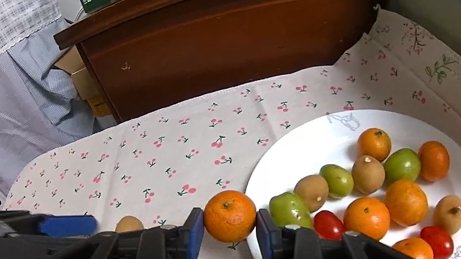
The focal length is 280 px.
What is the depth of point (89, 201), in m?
0.288
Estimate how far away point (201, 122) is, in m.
0.338
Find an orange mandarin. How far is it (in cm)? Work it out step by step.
Location: (229, 216)
Opposite edges: (229, 190), (229, 243)
Apparent span = 243 - 190 = 53 px
Physical span ~ 2.8 cm
Distance from the camera = focal length * physical span / apparent span = 280 * 2.8 / 53 = 14.8 cm
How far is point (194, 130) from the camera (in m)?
0.329
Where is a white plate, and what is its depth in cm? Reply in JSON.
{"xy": [344, 130], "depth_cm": 25.3}
